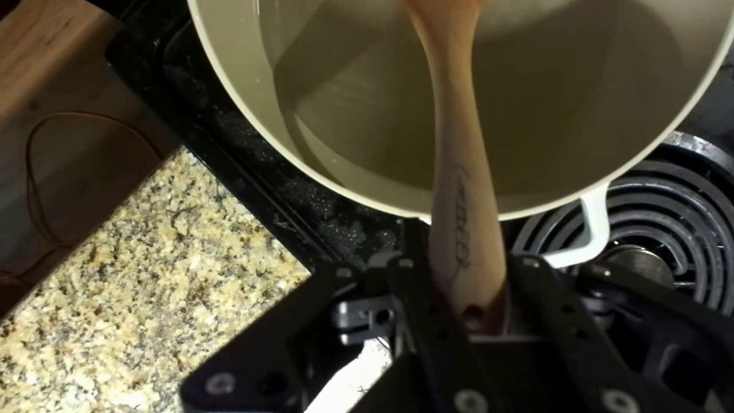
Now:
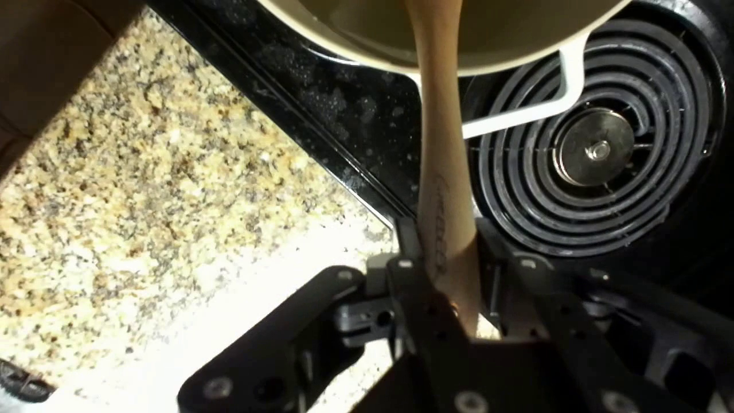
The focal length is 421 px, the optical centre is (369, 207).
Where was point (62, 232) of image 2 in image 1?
[68, 358]
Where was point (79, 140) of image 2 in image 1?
[103, 264]
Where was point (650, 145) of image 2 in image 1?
[693, 284]
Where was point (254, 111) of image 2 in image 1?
[275, 239]
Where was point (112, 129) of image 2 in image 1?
[135, 254]
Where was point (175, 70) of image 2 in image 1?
[203, 199]
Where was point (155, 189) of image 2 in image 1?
[168, 315]
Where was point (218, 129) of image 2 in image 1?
[238, 256]
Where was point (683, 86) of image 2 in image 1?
[718, 225]
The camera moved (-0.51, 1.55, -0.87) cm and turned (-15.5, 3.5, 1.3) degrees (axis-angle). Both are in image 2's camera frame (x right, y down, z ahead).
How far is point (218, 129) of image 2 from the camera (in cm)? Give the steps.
Match in image 1: (238, 256)
Lens distortion: small
Without the rotation = (238, 256) rotated by (15.5, -3.5, -1.3) degrees = (208, 145)
Disparity in y = 145 - 129 = 16 px
Pixels from centre = 145 - 207 = -62 px
Depth = (focal length · move down - pixels from centre · move ahead) / disparity = (421 · 1.55 - (-62) · (-0.87)) / 16 = (652.55 - 53.94) / 16 = 598.61 / 16 = 37.4 cm
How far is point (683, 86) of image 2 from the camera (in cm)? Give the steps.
Match in image 1: (718, 225)
Lens distortion: small
Without the rotation = (718, 225) rotated by (15.5, -3.5, -1.3) degrees = (684, 104)
Disparity in y = 104 - 86 = 18 px
Pixels from centre = 104 - 207 = -103 px
Depth = (focal length · move down - pixels from centre · move ahead) / disparity = (421 · 1.55 - (-103) · (-0.87)) / 18 = (652.55 - 89.61) / 18 = 562.94 / 18 = 31.3 cm
